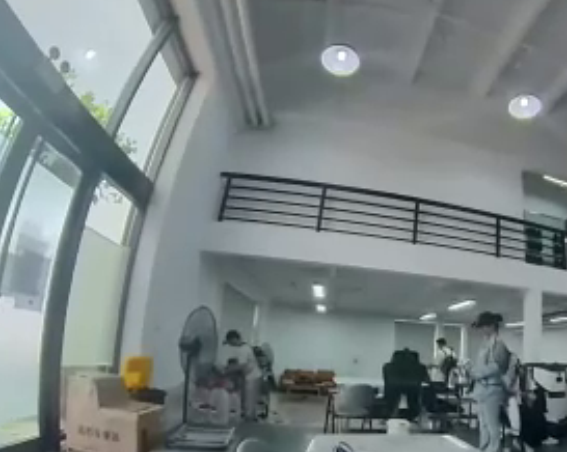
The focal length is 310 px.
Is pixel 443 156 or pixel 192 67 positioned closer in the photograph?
pixel 192 67

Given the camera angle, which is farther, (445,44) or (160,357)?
(445,44)

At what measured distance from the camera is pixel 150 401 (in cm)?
298.2

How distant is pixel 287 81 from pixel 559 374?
265.58 inches

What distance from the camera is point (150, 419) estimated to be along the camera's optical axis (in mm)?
2412

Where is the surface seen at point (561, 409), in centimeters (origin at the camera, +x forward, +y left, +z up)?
(255.1, -358.5, -240.6)

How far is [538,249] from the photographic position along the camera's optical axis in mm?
4359

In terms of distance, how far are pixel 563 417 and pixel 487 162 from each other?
4645mm

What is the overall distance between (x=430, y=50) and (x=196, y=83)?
12.229 ft

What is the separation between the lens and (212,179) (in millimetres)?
5094

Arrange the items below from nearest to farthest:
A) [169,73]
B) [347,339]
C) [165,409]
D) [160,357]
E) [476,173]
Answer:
1. [165,409]
2. [160,357]
3. [169,73]
4. [476,173]
5. [347,339]

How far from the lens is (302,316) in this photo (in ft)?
27.064

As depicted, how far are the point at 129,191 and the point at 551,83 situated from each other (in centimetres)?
672.0

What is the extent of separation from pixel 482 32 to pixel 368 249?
405.0 cm

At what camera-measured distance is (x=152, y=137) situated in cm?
418.7

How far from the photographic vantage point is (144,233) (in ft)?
12.572

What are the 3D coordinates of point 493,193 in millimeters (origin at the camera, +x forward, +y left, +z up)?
(4804, -3604, 754)

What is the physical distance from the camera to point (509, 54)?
13.742 ft

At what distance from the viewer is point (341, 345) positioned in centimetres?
780.1

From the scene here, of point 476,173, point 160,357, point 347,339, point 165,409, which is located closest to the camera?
point 165,409

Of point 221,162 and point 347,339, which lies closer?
point 221,162

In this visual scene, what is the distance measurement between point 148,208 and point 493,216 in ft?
16.791

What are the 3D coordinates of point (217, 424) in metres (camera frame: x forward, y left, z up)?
(3.777, 1.038, -2.478)
